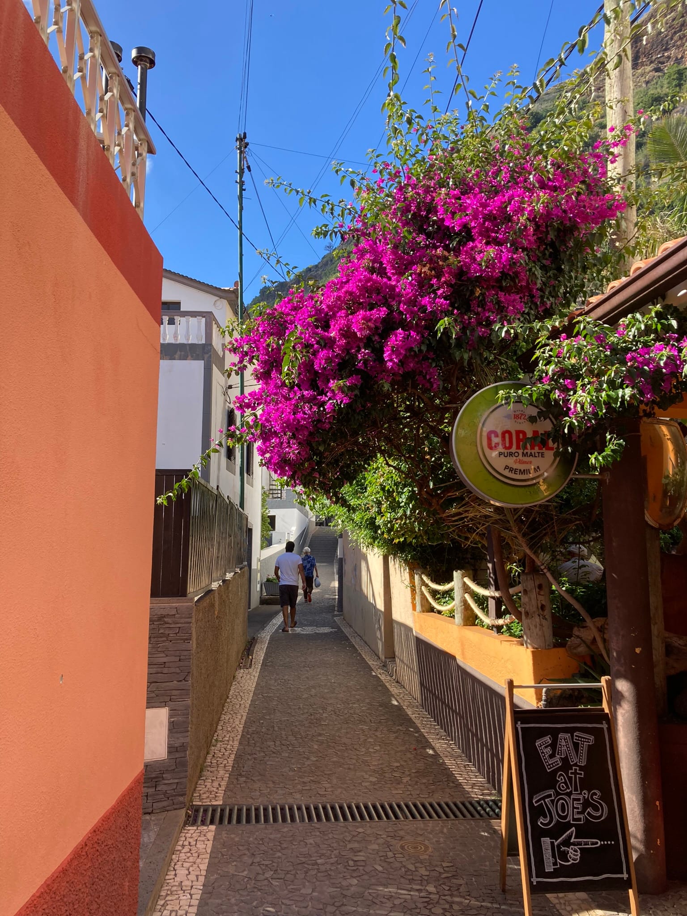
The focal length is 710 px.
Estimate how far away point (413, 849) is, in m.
4.594
